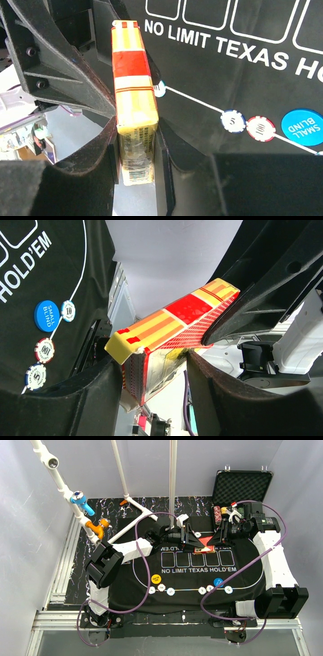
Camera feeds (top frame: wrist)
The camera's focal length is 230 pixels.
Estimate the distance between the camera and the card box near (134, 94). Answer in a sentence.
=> That's 5in.
